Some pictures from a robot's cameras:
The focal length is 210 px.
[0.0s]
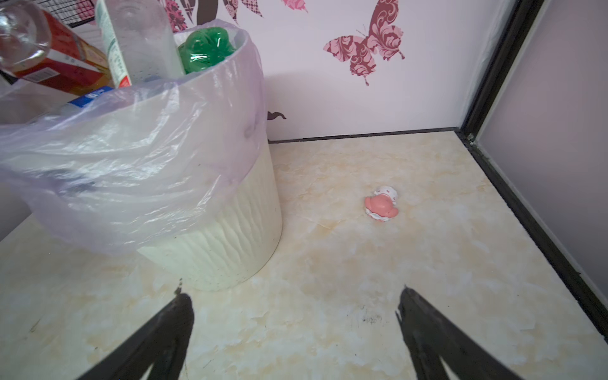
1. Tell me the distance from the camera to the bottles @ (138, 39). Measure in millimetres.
213 mm
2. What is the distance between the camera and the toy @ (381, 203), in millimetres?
391 mm
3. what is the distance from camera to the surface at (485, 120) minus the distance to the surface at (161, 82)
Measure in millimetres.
399 mm
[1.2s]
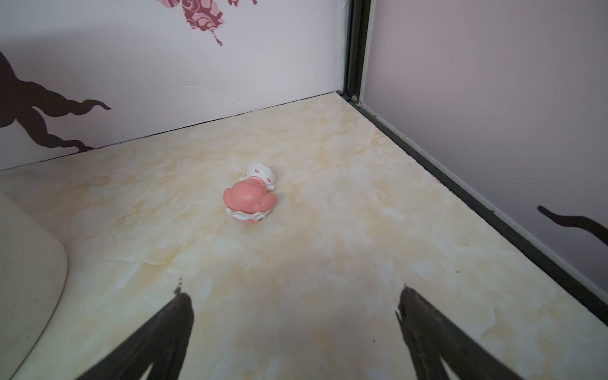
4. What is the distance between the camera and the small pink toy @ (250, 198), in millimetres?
229 mm
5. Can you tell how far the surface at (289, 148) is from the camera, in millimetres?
335 mm
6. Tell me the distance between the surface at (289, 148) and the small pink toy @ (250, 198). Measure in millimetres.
130 mm
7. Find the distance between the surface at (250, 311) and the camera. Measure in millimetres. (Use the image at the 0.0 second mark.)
330 mm
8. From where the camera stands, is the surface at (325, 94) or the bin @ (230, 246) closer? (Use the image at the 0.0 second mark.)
The bin @ (230, 246)
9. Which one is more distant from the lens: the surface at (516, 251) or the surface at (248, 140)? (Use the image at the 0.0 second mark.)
The surface at (516, 251)
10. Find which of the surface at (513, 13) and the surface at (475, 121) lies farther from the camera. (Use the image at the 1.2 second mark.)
The surface at (475, 121)
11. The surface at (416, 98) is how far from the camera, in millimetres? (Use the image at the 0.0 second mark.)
556 mm
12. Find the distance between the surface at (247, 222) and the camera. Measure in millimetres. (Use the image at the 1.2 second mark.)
242 mm
